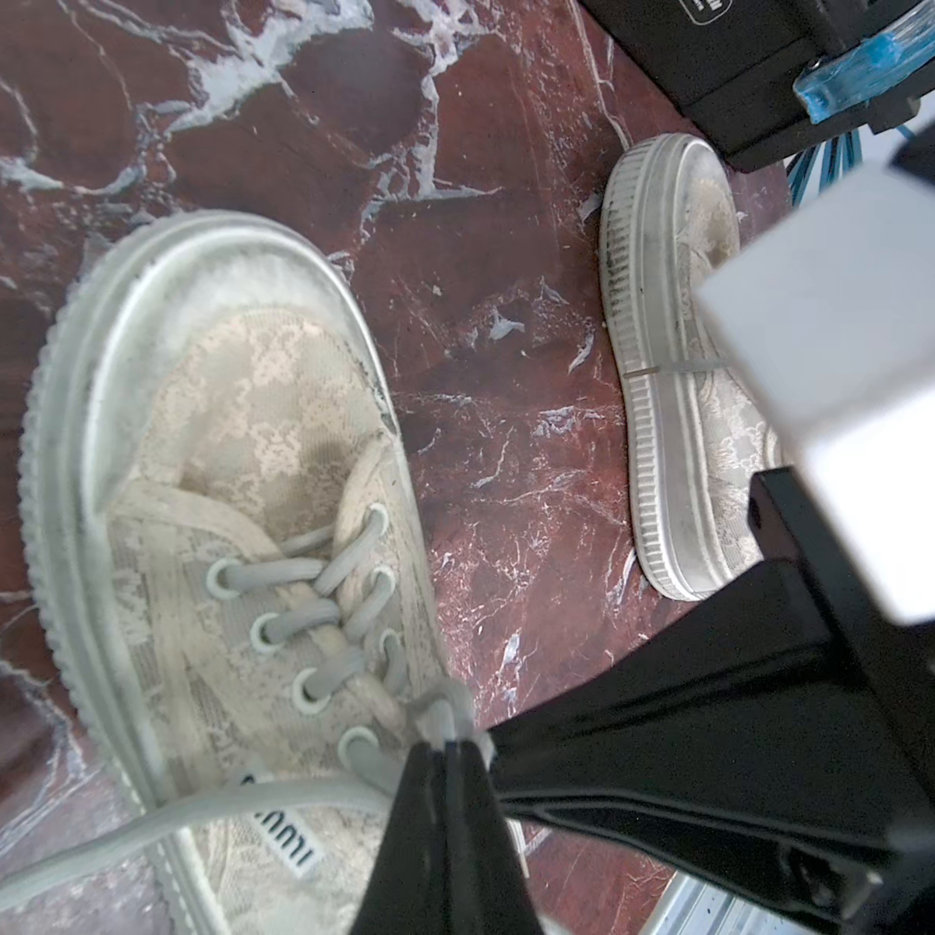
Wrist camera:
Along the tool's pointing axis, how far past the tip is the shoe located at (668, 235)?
23.7 centimetres
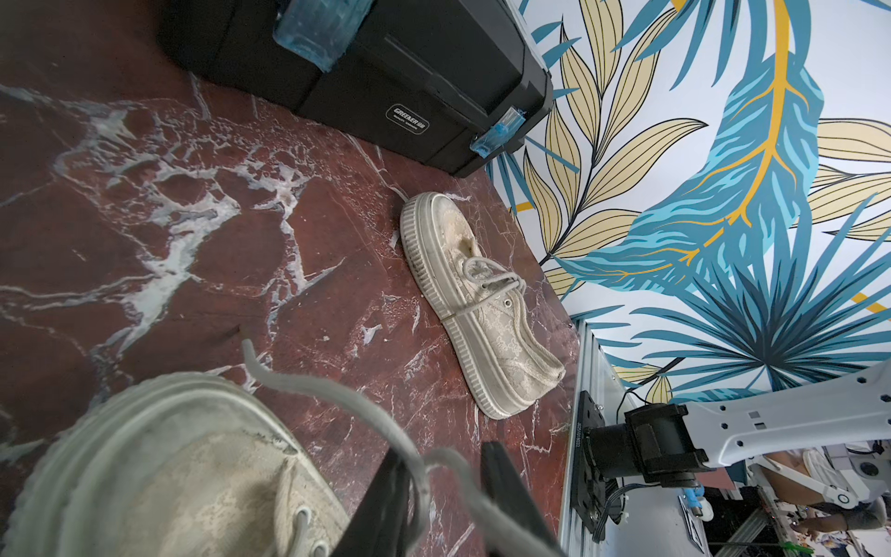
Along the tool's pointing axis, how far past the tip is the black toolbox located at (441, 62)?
28.8 centimetres
